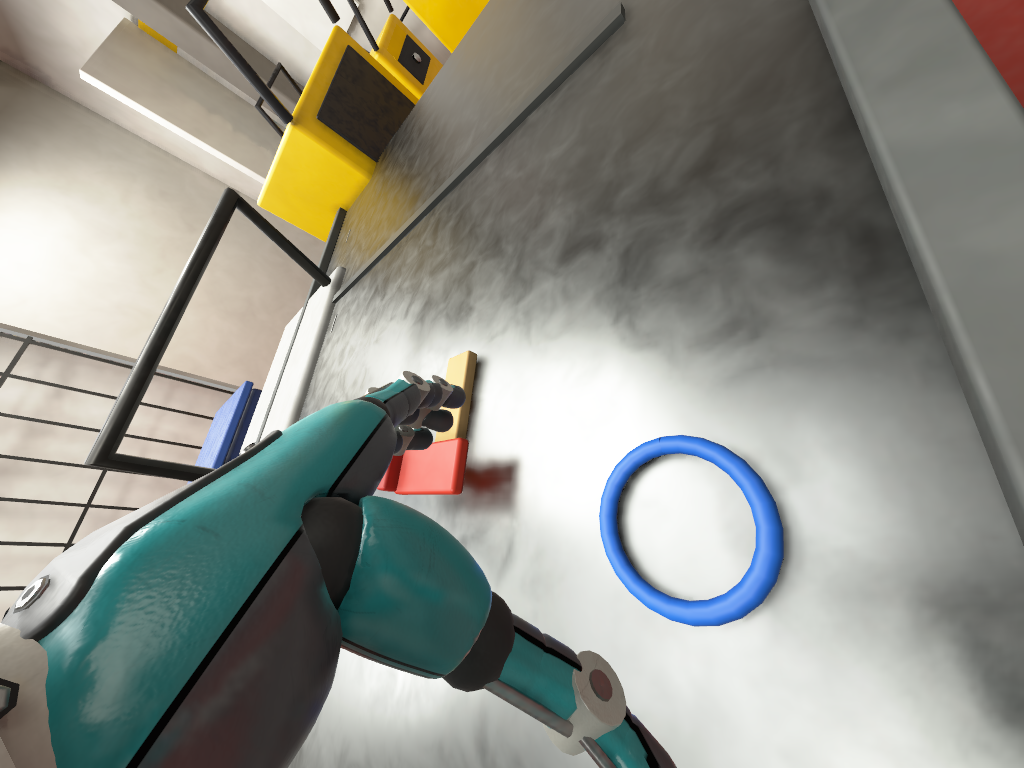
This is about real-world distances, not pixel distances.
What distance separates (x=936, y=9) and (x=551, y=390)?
1.179ft

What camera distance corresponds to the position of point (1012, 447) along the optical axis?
149 millimetres

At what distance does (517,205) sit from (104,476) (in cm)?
544.3

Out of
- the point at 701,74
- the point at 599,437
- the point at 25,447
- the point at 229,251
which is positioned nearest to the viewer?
the point at 599,437

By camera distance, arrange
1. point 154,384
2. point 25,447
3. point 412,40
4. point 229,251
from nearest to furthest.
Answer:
point 412,40, point 25,447, point 154,384, point 229,251

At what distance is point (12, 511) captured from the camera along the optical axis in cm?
353.5

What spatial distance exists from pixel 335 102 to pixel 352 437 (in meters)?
2.015

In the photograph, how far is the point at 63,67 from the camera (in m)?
3.872

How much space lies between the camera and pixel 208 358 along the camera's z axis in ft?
14.948

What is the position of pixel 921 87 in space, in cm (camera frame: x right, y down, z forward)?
(23.6, -17.1, 21.2)

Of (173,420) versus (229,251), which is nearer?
(173,420)

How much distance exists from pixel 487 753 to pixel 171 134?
676.3cm

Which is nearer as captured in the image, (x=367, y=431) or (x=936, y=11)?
(x=367, y=431)

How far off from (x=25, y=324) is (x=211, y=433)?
3280 mm

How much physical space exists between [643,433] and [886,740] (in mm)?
194

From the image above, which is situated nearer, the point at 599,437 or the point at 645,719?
the point at 645,719

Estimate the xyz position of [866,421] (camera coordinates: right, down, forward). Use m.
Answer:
(0.202, 0.021, 0.209)

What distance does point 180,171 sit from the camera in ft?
15.612

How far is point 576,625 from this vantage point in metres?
0.292

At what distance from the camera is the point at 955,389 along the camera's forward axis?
0.188 metres

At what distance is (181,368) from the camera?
14.295 ft

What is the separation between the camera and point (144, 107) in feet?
10.931

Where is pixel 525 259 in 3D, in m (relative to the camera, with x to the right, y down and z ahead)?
(0.019, -0.175, 0.516)
